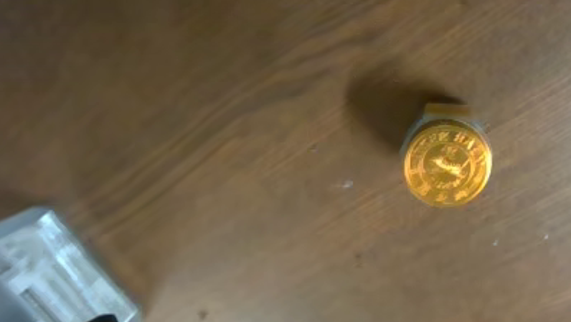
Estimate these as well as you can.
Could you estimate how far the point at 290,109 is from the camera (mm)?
Around 274 mm
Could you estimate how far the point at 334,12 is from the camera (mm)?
Around 249 mm
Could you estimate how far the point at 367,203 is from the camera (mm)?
Around 276 mm
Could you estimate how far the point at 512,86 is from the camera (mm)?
Around 230 mm
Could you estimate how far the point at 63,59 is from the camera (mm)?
Around 312 mm
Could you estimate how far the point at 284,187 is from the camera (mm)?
Around 290 mm
